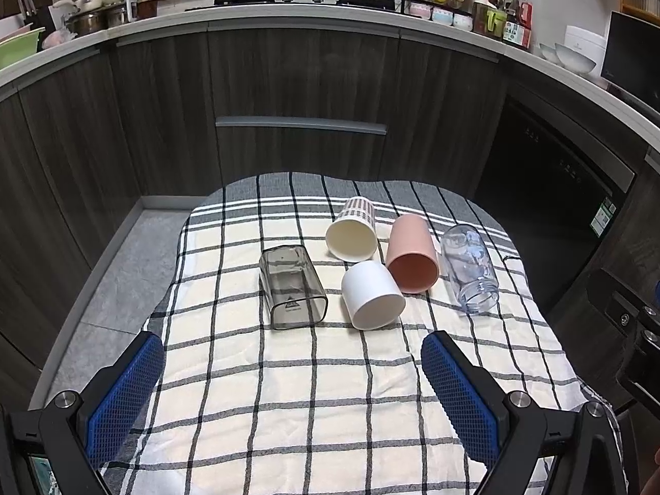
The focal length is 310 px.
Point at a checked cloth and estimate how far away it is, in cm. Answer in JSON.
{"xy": [296, 409], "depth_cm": 29.5}
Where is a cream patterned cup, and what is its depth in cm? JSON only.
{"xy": [352, 229], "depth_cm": 42.5}
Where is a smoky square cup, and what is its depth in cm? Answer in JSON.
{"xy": [292, 286], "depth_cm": 35.0}
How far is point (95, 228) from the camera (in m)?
0.94
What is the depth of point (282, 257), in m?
0.38
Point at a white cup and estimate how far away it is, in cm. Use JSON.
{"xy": [373, 295], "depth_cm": 33.0}
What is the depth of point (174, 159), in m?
1.12
